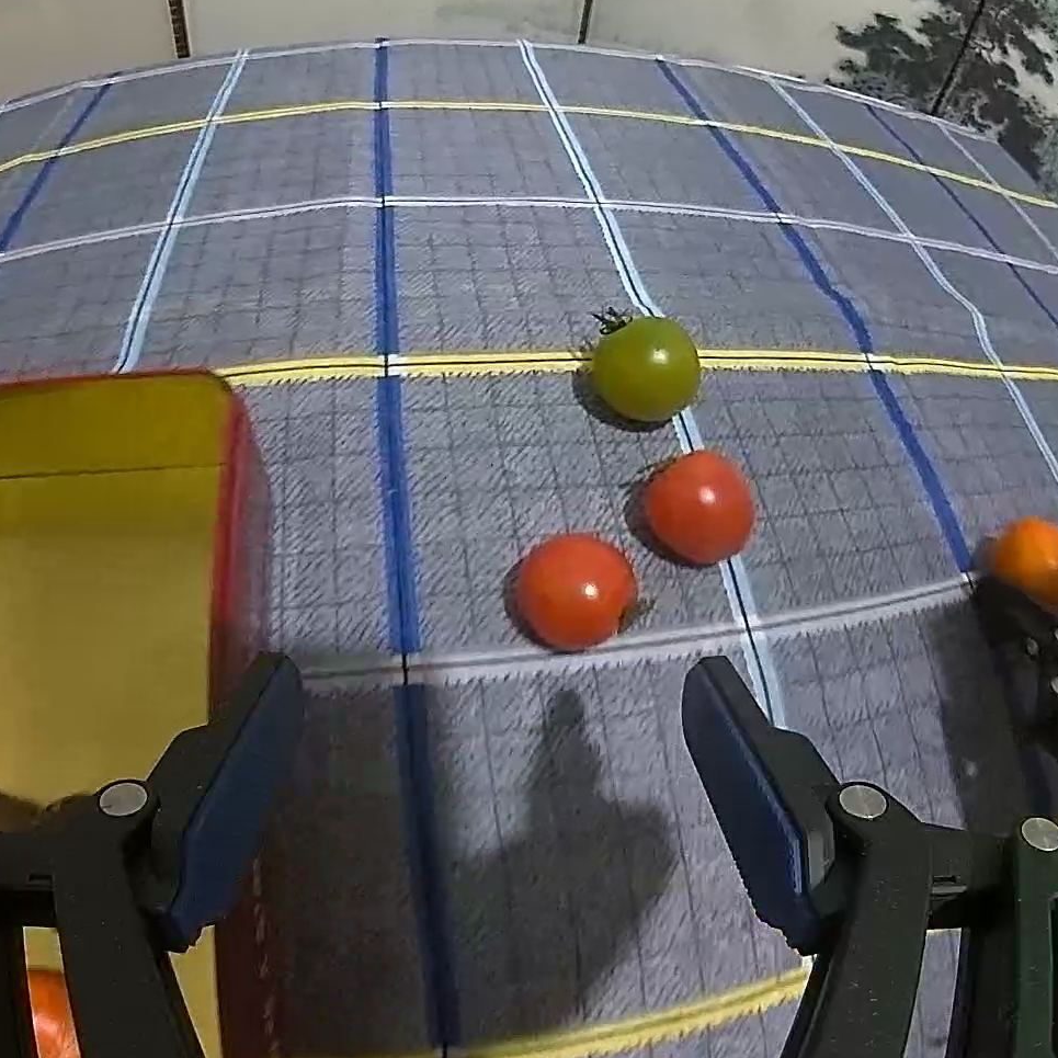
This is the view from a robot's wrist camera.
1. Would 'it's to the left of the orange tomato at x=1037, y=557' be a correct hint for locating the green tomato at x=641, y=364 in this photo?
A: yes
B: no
A
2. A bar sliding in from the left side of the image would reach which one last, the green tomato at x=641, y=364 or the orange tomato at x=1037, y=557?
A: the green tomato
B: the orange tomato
B
